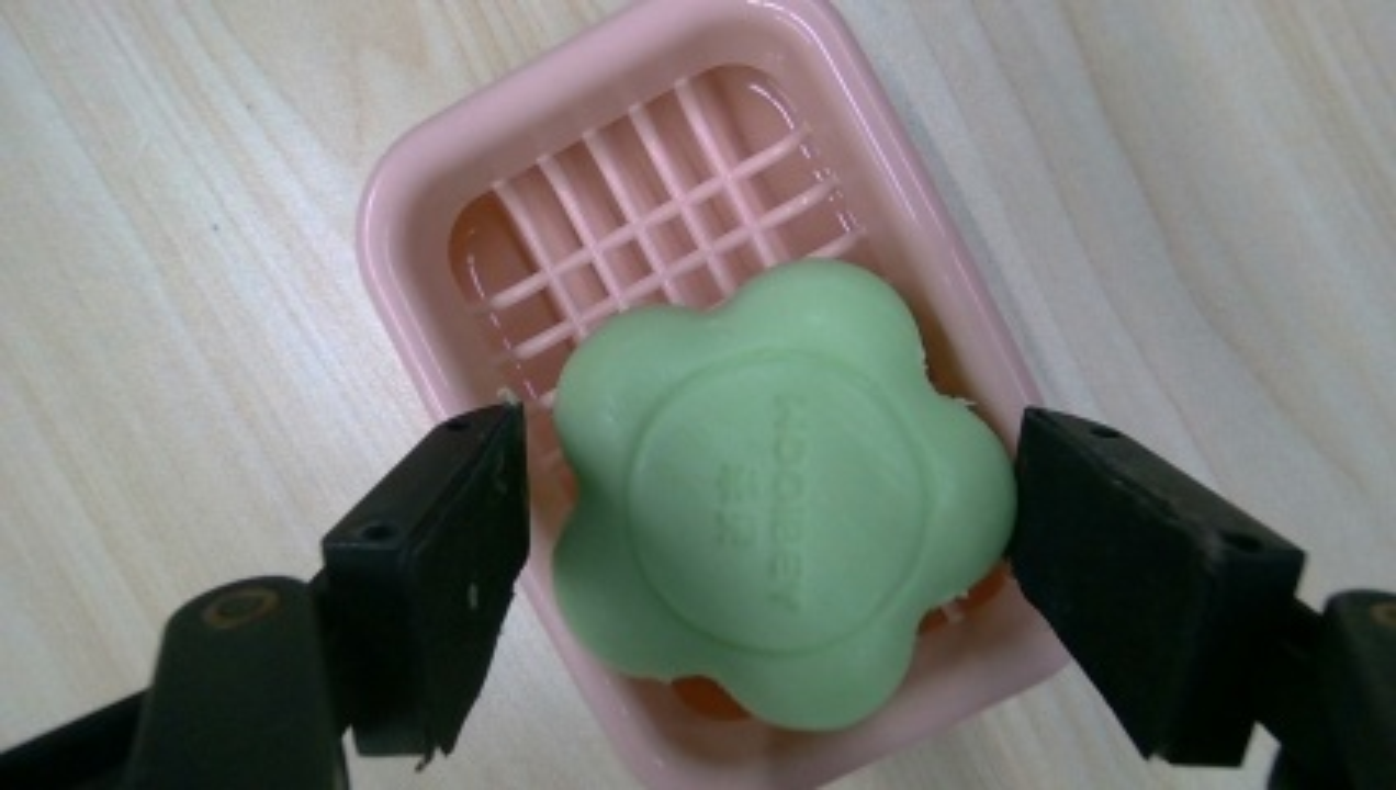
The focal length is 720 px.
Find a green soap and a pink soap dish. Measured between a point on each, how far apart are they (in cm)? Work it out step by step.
Green soap: at (791, 515), depth ≈ 9.1 cm
Pink soap dish: at (686, 156), depth ≈ 12.7 cm
Difference across the image ≈ 5.9 cm
Depth difference = 12.7 - 9.1 = 3.6 cm
Straight-line distance = √(difference across the image² + depth difference²) = √(5.9² + 3.6²) = 6.9 cm
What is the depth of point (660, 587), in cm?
9.3
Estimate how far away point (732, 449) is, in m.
0.080
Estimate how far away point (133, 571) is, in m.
0.151
